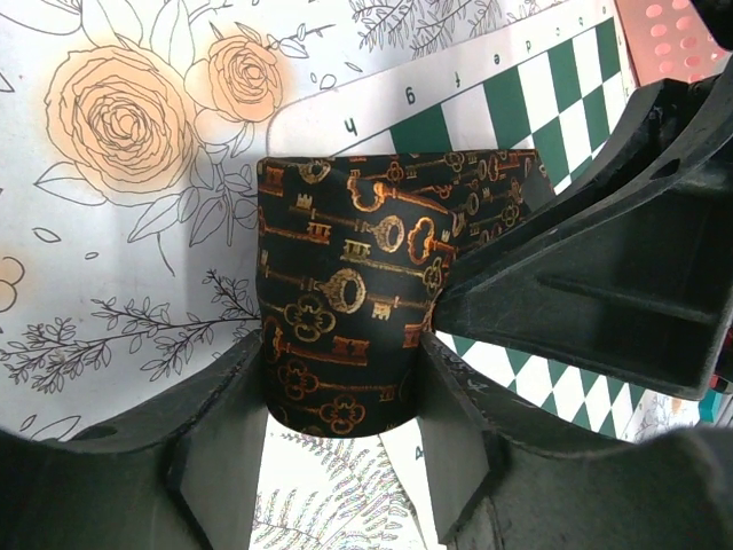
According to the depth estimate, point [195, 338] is 143 mm from the camera.
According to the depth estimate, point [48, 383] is 117 mm from the camera.
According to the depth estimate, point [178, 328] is 139 mm from the camera.
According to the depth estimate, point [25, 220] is 113 mm from the camera.
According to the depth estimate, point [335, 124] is 178 mm from the camera.
